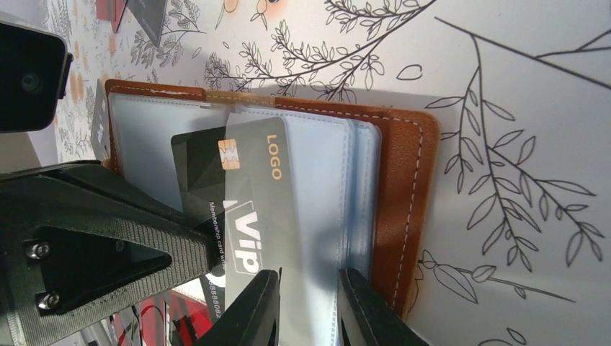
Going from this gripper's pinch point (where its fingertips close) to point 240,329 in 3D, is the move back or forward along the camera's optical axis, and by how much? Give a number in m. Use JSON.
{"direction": "back", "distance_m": 0.036}

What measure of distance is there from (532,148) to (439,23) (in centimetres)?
3.6

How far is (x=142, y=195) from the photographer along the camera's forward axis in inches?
5.45

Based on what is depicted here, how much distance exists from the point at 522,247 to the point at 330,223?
0.157 feet

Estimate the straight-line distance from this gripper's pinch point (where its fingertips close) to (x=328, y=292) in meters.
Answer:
0.006

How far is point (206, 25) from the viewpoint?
147mm

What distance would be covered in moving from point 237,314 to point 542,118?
7.4 cm

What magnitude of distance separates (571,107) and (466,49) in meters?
0.024

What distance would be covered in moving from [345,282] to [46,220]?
112 millimetres

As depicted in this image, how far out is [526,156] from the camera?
65 millimetres

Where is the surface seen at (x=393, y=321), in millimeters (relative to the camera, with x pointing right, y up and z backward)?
(17, -29, -61)

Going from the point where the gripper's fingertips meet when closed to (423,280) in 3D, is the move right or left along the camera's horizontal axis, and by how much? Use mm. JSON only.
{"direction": "right", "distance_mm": 30}

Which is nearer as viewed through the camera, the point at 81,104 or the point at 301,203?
the point at 301,203

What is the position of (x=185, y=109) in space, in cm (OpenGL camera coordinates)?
(-5.0, 2.7, -12.8)

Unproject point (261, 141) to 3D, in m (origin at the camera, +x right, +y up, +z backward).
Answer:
(-0.015, 0.011, -0.103)

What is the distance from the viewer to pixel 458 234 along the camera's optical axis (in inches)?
3.00

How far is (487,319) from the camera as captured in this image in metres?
0.074

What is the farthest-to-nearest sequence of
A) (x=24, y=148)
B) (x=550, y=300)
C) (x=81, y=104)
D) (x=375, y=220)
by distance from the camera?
1. (x=81, y=104)
2. (x=24, y=148)
3. (x=375, y=220)
4. (x=550, y=300)

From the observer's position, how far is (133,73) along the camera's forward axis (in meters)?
0.225

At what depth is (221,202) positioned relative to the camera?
12.0 centimetres

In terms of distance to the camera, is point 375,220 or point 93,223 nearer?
point 375,220

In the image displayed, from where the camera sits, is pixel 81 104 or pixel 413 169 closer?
pixel 413 169

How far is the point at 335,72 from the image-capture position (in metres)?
0.097

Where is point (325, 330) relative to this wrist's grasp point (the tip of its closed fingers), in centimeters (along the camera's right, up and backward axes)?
(0.4, -1.6, -0.5)

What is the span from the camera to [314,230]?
9.7 cm

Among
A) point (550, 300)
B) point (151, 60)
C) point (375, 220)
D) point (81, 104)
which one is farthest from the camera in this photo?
point (81, 104)

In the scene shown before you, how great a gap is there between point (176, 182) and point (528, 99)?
0.127 meters
